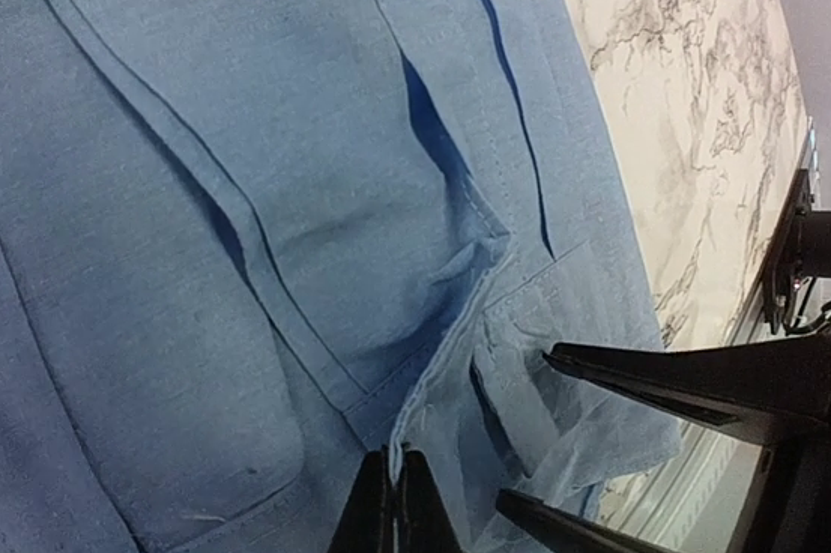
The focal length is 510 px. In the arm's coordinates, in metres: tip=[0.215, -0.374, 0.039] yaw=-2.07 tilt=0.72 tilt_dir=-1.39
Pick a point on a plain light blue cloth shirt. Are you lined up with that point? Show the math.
Plain light blue cloth shirt: pixel (263, 199)
Where the gripper would land if it went straight down: (338, 433)
Offset right in the image ≈ -0.018 m
Offset up in the image ≈ 0.055 m
Image right, in the arm's axes = (cos(yaw), sin(yaw)) = (cos(-2.07), sin(-2.07)) = (-0.479, -0.878)
Image up, in the arm's axes = (-sin(yaw), cos(yaw)) = (0.878, -0.479)
Move = offset right × image right + offset up × image up = -0.018 × (-0.479, -0.878) + 0.055 × (0.878, -0.479) = (0.057, -0.011) m
Goal = tip + move = (0.215, -0.374) + (0.057, -0.011) = (0.272, -0.385) m
Length of the move = √(0.057² + (-0.011)²) = 0.058 m
Lined up (within 0.02 m)? 0.058 ≥ 0.02, so no
